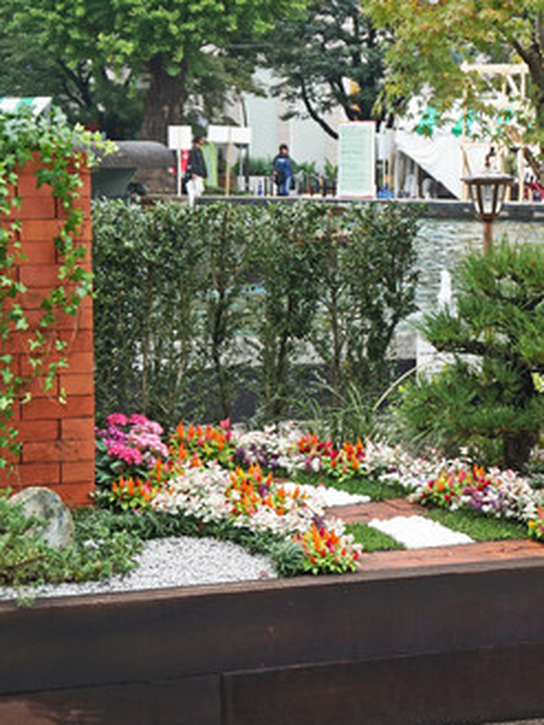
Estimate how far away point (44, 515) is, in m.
6.039
